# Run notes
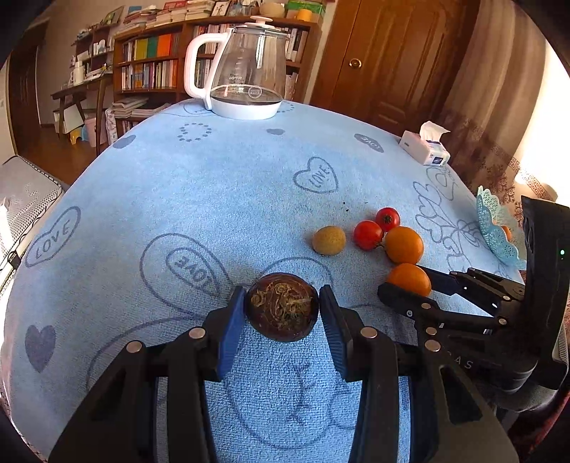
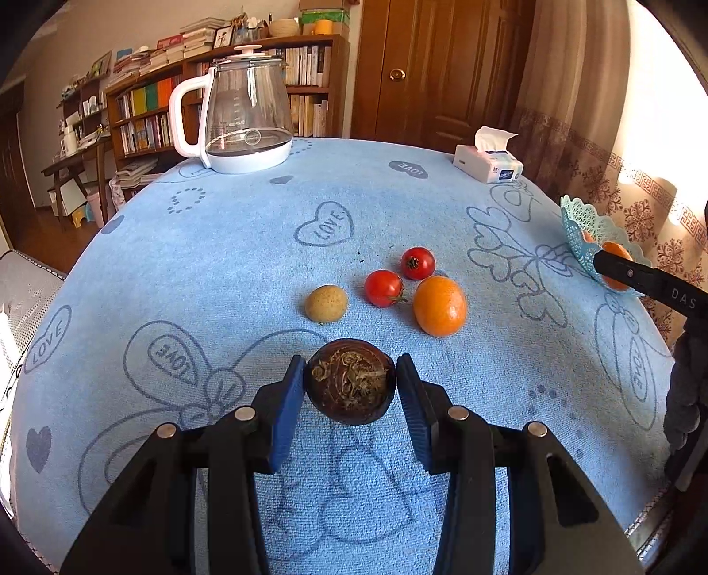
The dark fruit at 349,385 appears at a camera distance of 10.6 cm.
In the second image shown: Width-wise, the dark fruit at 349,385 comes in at 4.0 cm.
